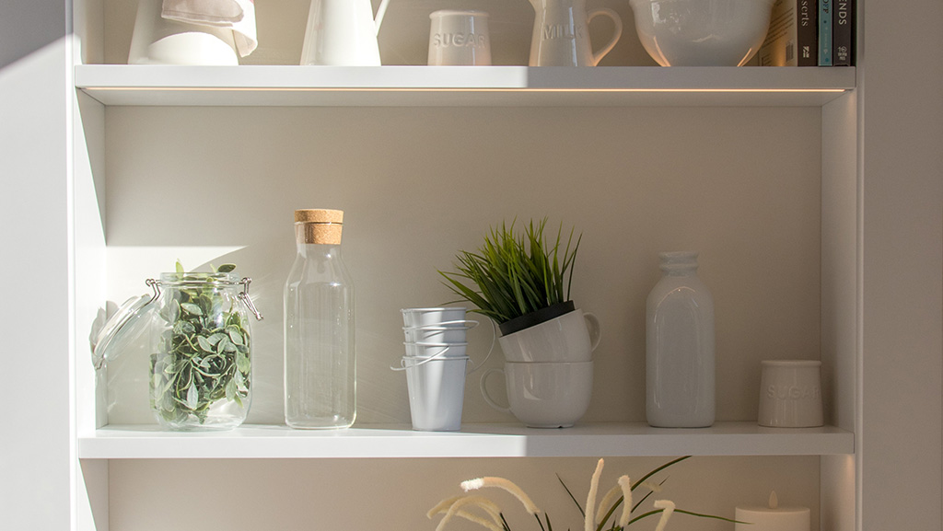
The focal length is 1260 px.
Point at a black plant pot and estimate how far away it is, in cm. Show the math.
Position in the image: (536, 317)
Edges: (499, 329), (575, 305)
Size in pixels = √((575 - 499)² + (329 - 305)²) = 80 px
Physical size ≈ 10.0 cm
Depth = focal length × physical size / size in pixels = 1260 × 10.0 / 80 = 157.5 cm
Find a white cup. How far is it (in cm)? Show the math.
Position in the image: (544, 392)
Edges: (481, 391), (591, 392)
Size in pixels = √((591 - 481)² + (392 - 391)²) = 110 px
Physical size ≈ 14.0 cm
Depth = focal length × physical size / size in pixels = 1260 × 14.0 / 110 = 160.4 cm
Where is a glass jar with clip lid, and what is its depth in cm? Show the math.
Position in the image: (193, 347)
Edges: (180, 271), (208, 428)
Size in pixels = √((208 - 180)² + (428 - 271)²) = 159 px
Physical size ≈ 20.0 cm
Depth = focal length × physical size / size in pixels = 1260 × 20.0 / 159 = 158.5 cm
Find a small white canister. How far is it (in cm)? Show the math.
Position in the image: (790, 393)
Edges: (788, 426), (793, 359)
Size in pixels = √((793 - 788)² + (426 - 359)²) = 67 px
Physical size ≈ 8.6 cm
Depth = focal length × physical size / size in pixels = 1260 × 8.6 / 67 = 161.7 cm
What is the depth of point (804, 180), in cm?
171.6
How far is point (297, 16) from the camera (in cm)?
171.2
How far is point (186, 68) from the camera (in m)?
1.550
